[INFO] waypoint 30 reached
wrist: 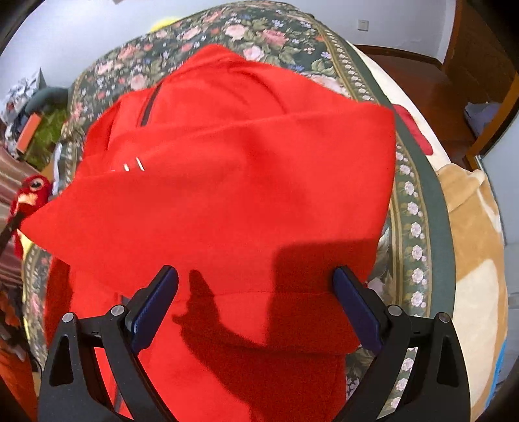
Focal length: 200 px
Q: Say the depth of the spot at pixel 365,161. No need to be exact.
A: 11 centimeters
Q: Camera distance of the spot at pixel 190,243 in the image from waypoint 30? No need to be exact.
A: 13 centimeters
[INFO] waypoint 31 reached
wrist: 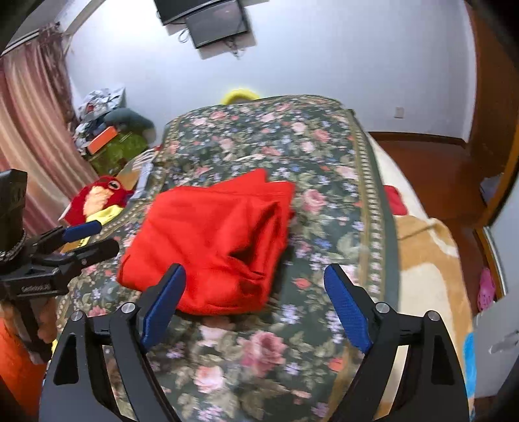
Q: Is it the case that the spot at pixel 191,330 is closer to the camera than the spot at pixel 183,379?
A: no
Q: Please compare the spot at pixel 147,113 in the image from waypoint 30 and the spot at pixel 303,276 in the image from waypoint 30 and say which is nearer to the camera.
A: the spot at pixel 303,276 in the image from waypoint 30
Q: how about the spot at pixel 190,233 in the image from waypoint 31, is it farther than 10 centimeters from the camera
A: yes
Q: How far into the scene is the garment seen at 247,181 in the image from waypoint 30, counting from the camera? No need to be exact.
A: 13 centimeters
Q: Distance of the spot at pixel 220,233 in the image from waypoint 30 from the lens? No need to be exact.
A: 12 centimeters
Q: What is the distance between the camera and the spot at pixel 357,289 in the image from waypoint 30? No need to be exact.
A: 8 centimeters
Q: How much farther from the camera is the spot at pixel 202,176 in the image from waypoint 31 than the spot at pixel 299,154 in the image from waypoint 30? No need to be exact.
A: 40 centimeters
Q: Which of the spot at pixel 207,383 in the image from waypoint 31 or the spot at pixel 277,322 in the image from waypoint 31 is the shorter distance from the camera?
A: the spot at pixel 207,383 in the image from waypoint 31
